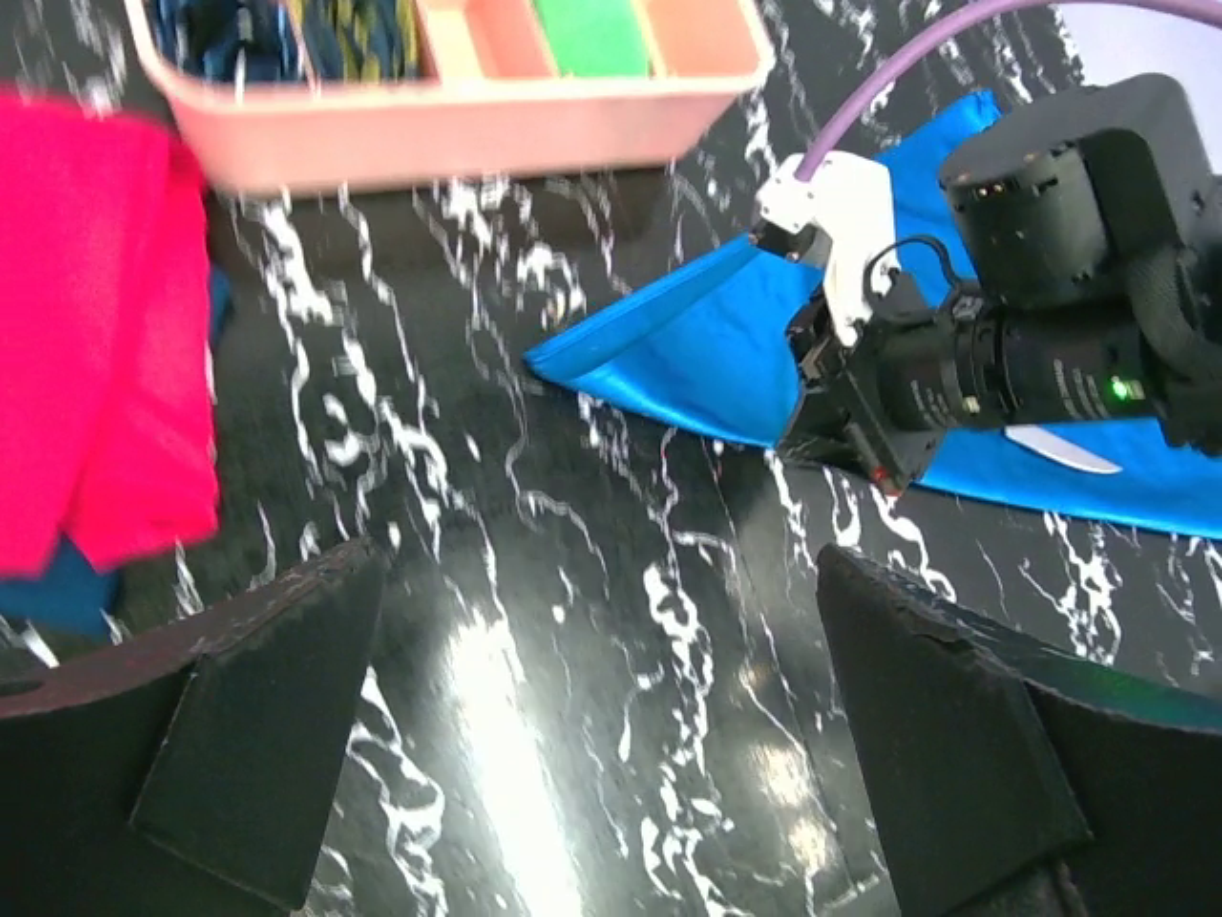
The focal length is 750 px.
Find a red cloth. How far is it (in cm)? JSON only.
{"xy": [107, 469], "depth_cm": 30.1}
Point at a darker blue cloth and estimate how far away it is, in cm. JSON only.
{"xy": [690, 354], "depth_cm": 43.3}
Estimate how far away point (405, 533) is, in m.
0.360
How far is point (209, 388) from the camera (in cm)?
33.6
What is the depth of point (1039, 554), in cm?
50.6
